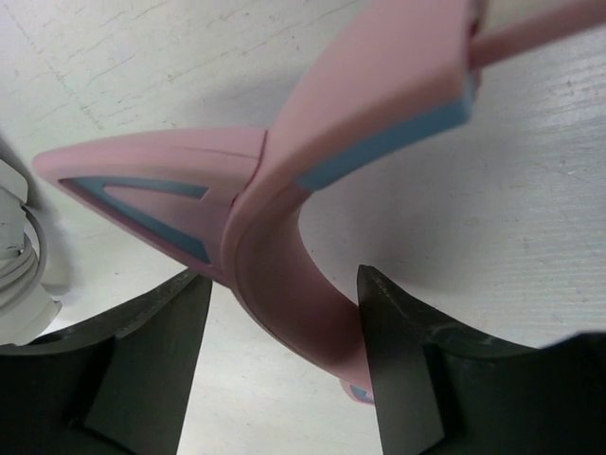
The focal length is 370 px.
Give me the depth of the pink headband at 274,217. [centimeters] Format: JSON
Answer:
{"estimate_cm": 8.8}
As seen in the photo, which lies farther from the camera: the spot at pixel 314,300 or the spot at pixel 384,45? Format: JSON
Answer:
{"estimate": "spot at pixel 314,300"}
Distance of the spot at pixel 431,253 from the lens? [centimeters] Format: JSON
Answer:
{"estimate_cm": 13.8}
